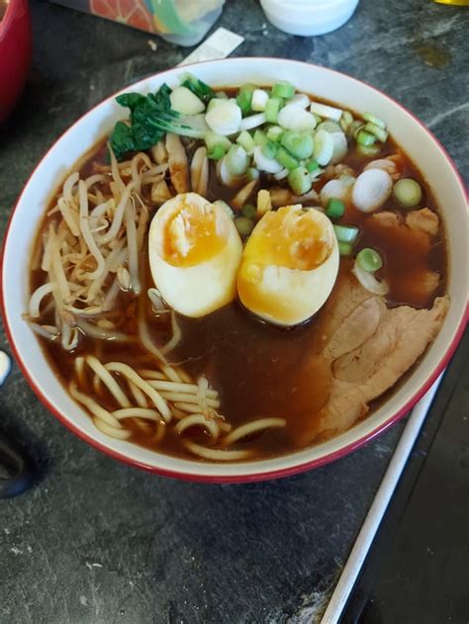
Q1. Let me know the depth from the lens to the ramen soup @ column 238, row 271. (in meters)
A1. 0.414 meters

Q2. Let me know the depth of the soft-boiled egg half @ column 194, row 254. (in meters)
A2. 0.403 meters

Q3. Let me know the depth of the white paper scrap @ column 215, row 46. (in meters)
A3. 0.530 meters

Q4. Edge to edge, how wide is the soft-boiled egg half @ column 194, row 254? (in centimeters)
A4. 3.9 centimeters

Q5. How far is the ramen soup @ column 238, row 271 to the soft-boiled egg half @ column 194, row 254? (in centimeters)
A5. 2.3 centimeters

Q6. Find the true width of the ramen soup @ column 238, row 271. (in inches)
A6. 7.3 inches

